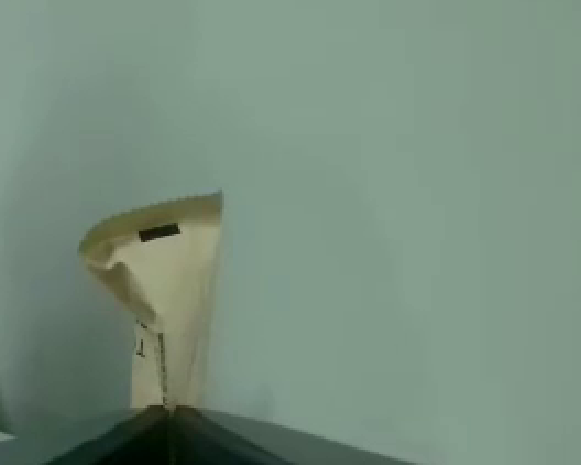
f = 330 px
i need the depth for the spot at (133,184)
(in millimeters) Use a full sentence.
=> The camera is separated from the spot at (133,184) by 309 mm.
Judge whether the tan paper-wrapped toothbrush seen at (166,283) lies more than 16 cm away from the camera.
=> no
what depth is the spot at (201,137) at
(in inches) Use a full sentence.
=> The distance between the lens and the spot at (201,137) is 12.0 in.
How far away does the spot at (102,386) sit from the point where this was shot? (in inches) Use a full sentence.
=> From the lens, the spot at (102,386) is about 12.3 in away.
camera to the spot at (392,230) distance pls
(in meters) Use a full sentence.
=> From the lens, the spot at (392,230) is about 0.304 m away.
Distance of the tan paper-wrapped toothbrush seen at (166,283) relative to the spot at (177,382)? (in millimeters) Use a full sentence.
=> From the spot at (177,382) to the tan paper-wrapped toothbrush seen at (166,283) it is 35 mm.
